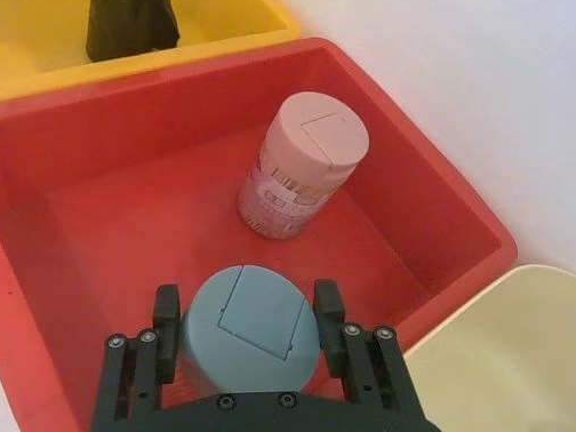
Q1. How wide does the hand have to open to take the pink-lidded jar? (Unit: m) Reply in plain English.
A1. The pink-lidded jar is approximately 0.045 meters in width.

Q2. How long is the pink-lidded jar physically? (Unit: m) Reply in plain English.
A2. The overall length of the pink-lidded jar works out to 0.088 meters.

